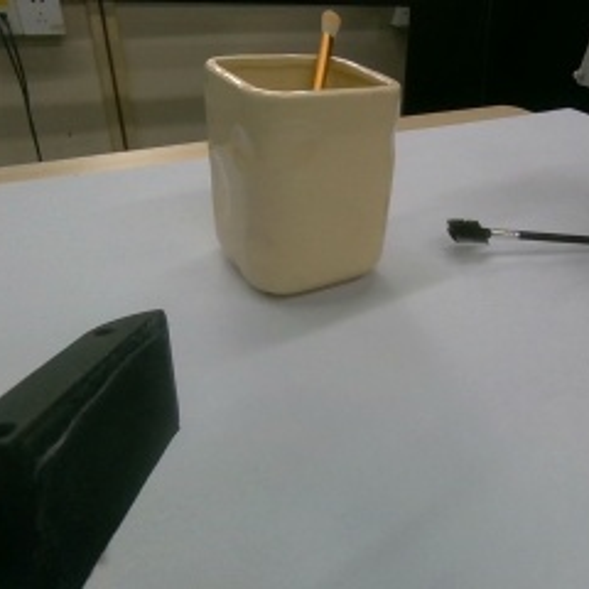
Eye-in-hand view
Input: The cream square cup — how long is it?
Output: ~13 cm
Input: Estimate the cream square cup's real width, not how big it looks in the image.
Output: ~10 cm
